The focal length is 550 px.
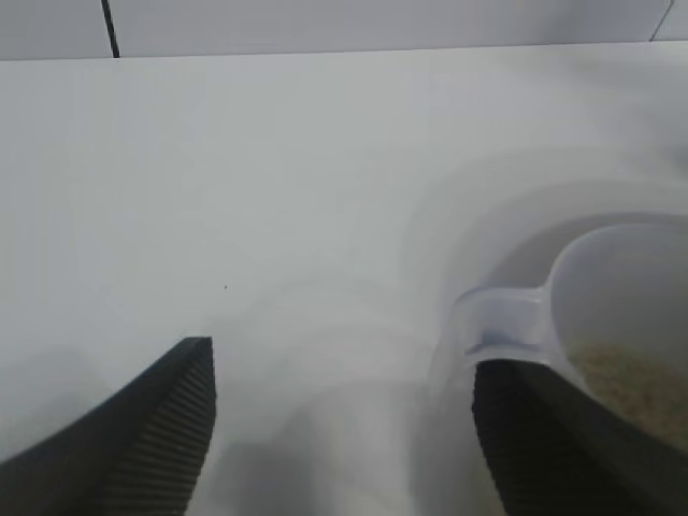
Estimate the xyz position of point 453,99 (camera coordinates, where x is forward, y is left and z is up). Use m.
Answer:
(0.344, -0.059, 0.092)

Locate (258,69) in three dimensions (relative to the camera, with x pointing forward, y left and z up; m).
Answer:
(0.343, 0.061, 0.110)

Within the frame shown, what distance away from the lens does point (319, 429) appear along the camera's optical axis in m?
0.186

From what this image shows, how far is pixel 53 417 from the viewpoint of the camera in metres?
0.178

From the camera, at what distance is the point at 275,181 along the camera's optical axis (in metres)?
0.271

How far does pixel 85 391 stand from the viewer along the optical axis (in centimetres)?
18.5

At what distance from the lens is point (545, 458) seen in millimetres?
88

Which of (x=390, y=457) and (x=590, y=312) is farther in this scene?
(x=590, y=312)

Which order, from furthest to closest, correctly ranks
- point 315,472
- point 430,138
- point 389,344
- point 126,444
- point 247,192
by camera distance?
point 430,138, point 247,192, point 389,344, point 315,472, point 126,444

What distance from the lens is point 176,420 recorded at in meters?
0.099

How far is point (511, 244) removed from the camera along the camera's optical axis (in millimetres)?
258

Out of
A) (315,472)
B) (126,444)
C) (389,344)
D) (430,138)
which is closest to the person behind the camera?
(126,444)

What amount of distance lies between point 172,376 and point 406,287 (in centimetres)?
14.4

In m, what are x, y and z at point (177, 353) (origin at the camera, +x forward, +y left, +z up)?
(0.109, 0.035, -0.020)

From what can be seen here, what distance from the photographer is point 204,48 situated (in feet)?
1.133

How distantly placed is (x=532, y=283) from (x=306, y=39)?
0.720 ft

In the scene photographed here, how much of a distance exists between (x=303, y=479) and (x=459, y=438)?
0.177 feet

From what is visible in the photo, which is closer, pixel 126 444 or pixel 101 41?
pixel 126 444

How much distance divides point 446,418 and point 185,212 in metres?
0.142

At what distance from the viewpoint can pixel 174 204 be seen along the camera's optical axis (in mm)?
251

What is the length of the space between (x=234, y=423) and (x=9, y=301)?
0.098 m

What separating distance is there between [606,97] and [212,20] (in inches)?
10.04
